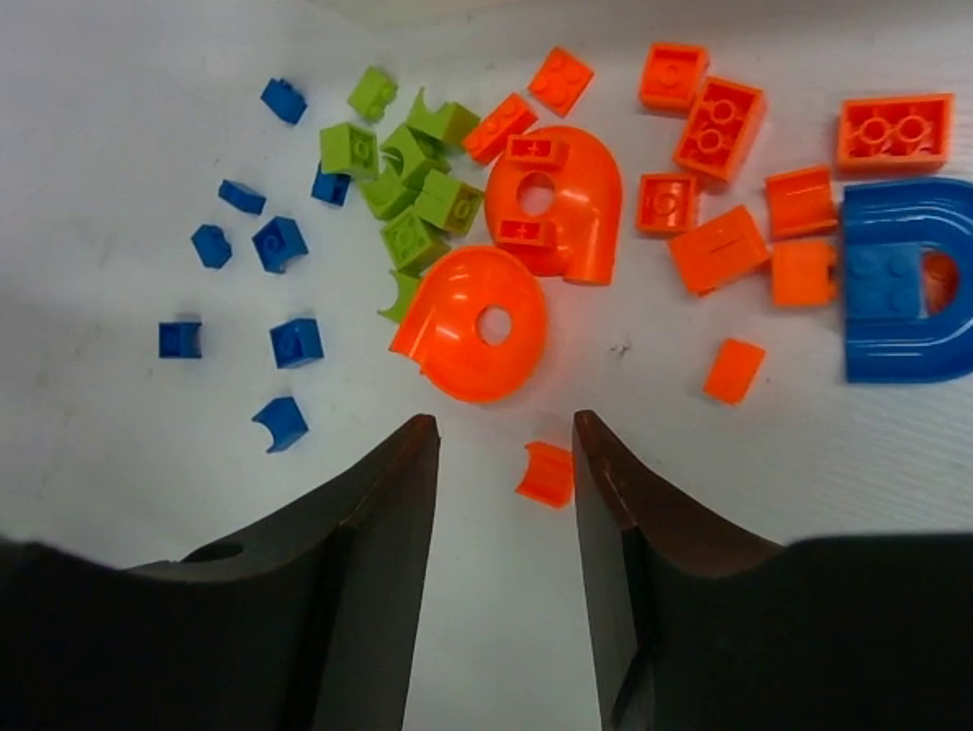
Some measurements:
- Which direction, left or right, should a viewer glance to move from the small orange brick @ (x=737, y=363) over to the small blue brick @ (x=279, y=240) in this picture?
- left
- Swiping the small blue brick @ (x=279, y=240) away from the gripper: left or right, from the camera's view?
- left
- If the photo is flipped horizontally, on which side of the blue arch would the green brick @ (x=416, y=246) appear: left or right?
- right
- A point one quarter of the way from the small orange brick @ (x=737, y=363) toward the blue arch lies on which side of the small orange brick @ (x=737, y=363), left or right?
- right
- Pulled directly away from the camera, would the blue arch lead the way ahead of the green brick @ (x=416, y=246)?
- no
